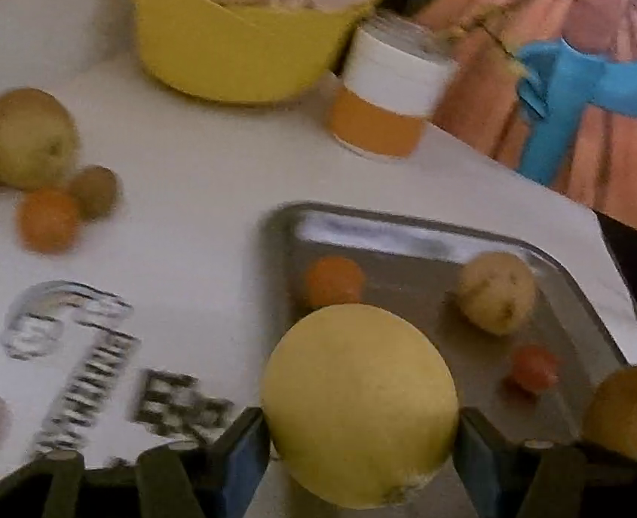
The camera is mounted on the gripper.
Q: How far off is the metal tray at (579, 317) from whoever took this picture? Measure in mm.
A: It's about 316mm away.
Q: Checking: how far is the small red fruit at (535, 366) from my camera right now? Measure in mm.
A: The camera is 258mm from the small red fruit at (535, 366).
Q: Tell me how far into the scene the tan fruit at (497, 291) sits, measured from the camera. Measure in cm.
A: The tan fruit at (497, 291) sits about 28.0cm away.
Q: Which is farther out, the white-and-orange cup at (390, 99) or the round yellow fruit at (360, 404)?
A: The white-and-orange cup, I'd say.
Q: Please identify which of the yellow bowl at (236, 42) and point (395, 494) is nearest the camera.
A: That would be point (395, 494).
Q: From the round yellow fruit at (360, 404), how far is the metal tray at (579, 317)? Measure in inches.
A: I'd say 9.6in.
